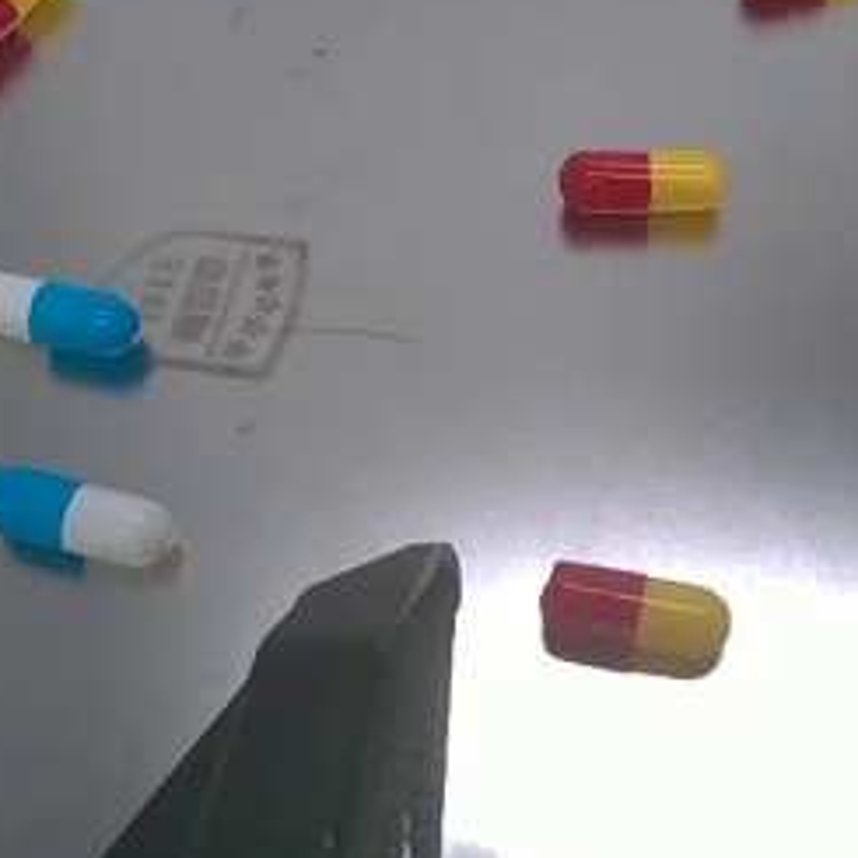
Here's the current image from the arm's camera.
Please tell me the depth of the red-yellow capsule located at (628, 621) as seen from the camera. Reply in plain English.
0.133 m from the camera.
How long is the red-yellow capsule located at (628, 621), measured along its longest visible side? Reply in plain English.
I make the red-yellow capsule located at (628, 621) about 0.018 m.
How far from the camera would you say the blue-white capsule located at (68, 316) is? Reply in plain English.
Approximately 0.150 m.
